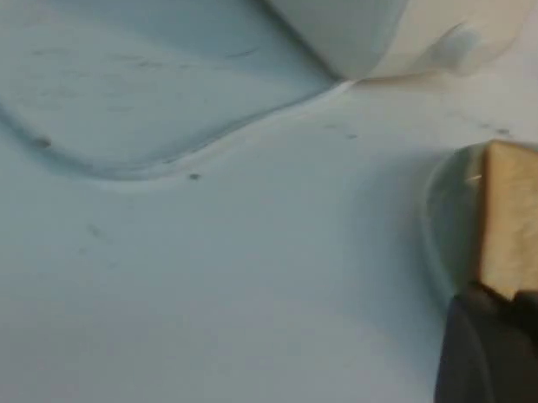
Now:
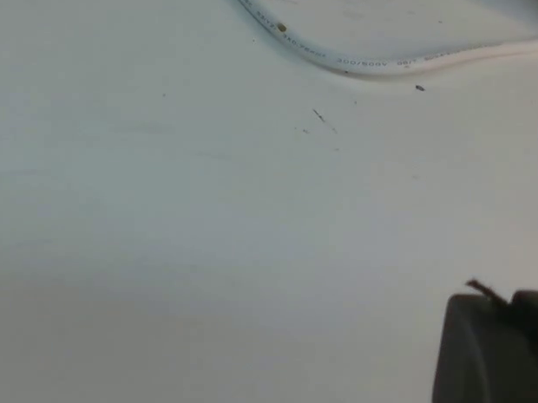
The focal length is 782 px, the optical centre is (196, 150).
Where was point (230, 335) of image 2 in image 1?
out of view
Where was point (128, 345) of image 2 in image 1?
out of view
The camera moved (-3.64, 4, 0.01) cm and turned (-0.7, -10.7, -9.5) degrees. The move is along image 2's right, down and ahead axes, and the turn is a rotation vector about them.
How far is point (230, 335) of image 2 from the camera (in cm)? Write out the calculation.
Same point in image 1: out of view, so can't triangulate
Depth by eye ≈ 22.1 cm
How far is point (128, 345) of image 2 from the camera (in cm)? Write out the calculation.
Same point in image 1: out of view, so can't triangulate
Depth by eye ≈ 21.0 cm
